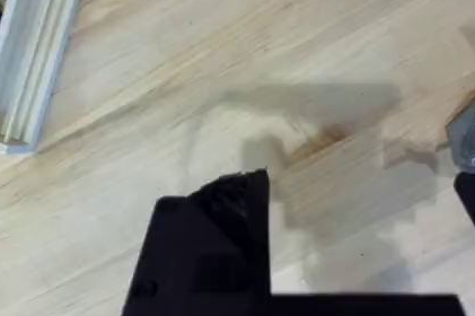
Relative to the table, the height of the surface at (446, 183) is 0 millimetres.
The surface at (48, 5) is 23 millimetres above the table.
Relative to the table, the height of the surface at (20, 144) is 20 millimetres.
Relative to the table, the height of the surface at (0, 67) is 37 millimetres.
